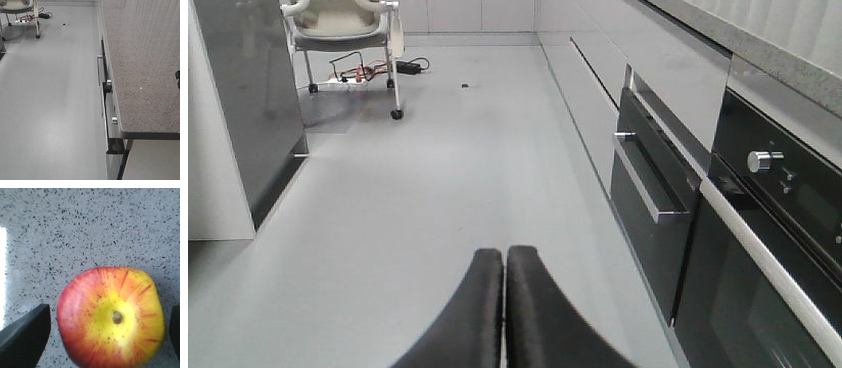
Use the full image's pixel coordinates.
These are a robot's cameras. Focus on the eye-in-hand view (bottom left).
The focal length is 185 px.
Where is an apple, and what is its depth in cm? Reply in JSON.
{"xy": [110, 323], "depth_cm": 10.2}
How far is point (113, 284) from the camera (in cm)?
10.3
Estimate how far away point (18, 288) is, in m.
0.161
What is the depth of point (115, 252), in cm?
16.7
